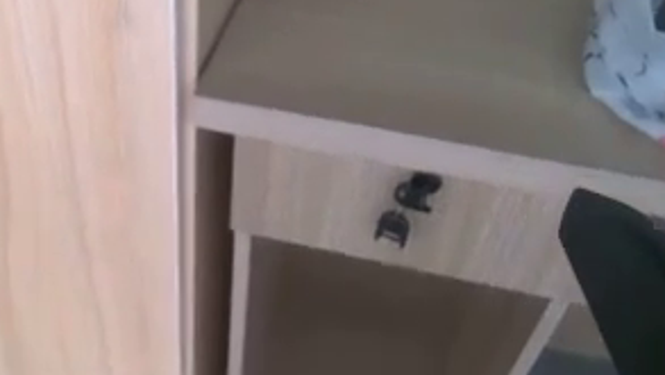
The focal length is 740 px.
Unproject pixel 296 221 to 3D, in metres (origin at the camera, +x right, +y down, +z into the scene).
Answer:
(-0.028, 0.026, 0.581)

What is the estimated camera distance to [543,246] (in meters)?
0.56

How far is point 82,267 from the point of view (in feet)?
2.10

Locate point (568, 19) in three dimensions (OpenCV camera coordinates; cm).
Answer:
(17.7, -12.7, 62.5)

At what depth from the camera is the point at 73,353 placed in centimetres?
73.9

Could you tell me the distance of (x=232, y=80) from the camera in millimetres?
524

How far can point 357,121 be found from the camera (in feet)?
1.67

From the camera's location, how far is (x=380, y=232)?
1.826ft

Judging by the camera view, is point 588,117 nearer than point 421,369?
Yes

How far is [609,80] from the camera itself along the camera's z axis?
1.861 ft

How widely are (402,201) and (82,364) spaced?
41.3 cm

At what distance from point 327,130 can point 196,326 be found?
277 millimetres

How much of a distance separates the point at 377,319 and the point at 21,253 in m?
0.54

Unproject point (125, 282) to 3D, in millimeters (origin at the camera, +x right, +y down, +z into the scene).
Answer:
(-181, 84, 645)

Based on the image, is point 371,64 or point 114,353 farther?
point 114,353

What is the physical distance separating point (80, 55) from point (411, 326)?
670 millimetres

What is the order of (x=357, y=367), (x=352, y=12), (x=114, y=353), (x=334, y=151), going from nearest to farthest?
(x=334, y=151), (x=352, y=12), (x=114, y=353), (x=357, y=367)

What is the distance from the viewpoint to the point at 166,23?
0.47 m

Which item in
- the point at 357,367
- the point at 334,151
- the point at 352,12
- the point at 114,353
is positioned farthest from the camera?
the point at 357,367

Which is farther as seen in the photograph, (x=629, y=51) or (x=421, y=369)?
(x=421, y=369)

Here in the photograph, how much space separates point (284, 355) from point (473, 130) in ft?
1.82

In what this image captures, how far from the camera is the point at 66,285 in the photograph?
661 millimetres

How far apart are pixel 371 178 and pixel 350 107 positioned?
0.05m
